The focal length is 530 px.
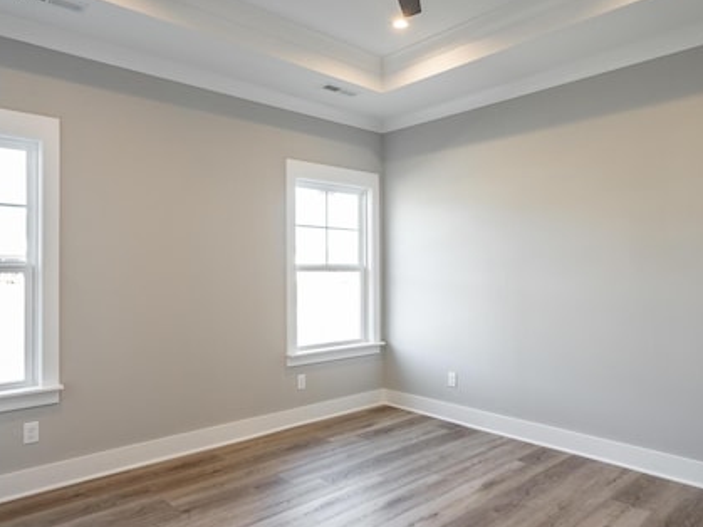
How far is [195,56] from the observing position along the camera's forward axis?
3529 millimetres

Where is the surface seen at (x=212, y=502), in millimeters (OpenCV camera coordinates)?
(-775, 1334, 2947)

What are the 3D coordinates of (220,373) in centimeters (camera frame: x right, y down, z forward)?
(-96, 81, 391)

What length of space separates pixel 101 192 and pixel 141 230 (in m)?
0.34

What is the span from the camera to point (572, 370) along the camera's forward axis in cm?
370

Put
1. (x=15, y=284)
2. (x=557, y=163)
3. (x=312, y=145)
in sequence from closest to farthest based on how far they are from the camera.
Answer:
1. (x=15, y=284)
2. (x=557, y=163)
3. (x=312, y=145)

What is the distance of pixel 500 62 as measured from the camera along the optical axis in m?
3.63

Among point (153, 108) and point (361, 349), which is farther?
point (361, 349)

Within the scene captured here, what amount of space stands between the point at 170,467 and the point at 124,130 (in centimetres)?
222

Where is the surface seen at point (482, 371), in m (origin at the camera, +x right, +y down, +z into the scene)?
(1.06, 0.88, 4.26)

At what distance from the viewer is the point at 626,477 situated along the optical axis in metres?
3.24

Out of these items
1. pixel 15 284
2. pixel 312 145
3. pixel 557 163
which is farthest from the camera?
pixel 312 145

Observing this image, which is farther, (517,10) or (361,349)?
(361,349)

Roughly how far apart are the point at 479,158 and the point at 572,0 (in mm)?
1428

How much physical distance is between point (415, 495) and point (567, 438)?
4.50ft

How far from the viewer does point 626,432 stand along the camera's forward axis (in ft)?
11.3

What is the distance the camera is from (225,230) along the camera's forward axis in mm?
3957

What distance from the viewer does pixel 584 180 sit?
12.0 feet

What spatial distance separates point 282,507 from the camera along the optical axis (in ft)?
9.47

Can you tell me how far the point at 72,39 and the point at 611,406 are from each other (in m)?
4.13

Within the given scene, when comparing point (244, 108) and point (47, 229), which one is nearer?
point (47, 229)

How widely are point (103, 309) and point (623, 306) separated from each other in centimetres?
337

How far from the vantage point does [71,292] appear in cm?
323
